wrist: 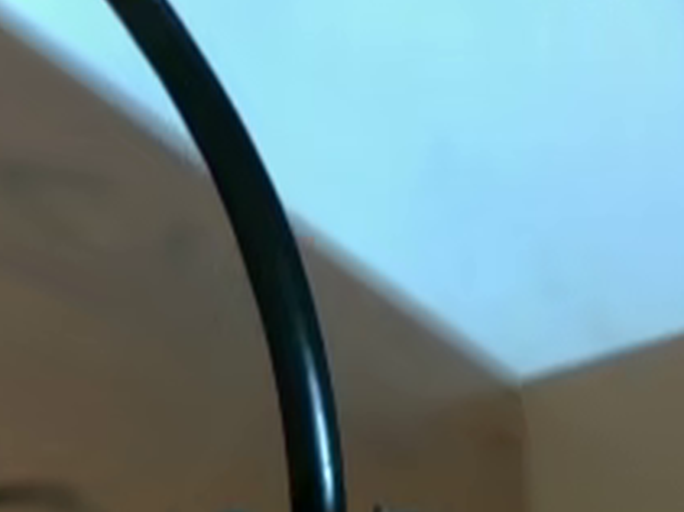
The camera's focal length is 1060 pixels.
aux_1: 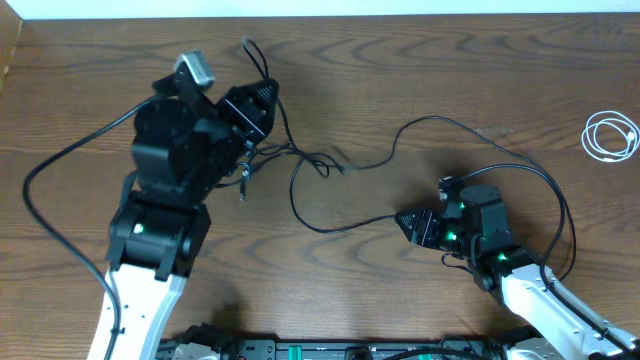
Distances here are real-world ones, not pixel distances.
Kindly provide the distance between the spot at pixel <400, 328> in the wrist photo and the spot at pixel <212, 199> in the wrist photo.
0.259 m

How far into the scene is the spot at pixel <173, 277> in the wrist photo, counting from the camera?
0.685 m

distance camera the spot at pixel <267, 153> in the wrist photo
0.748 m

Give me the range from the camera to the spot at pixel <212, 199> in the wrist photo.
0.751 m

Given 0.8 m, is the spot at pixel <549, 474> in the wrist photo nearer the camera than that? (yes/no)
no

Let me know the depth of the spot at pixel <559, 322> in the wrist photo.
0.999 m

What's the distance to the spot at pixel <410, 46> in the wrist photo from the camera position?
0.670 m

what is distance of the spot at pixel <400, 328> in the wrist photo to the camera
0.939 m

